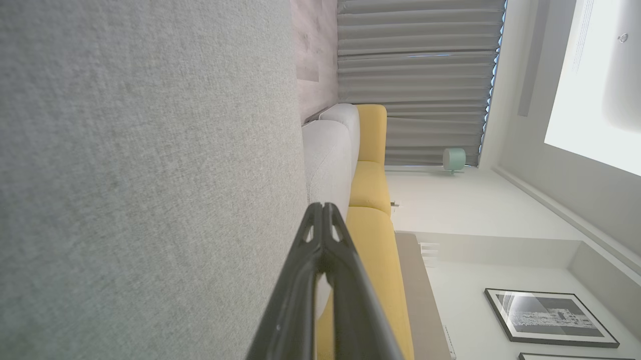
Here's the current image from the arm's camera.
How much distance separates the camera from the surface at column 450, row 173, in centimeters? 336.3 centimeters
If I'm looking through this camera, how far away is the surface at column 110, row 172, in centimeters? 10.3 centimeters
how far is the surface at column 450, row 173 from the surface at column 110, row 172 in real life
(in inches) 148.6 inches
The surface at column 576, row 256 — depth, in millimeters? 1843 millimeters
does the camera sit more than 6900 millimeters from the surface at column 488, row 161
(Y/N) N
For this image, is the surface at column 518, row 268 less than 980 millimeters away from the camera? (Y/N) N
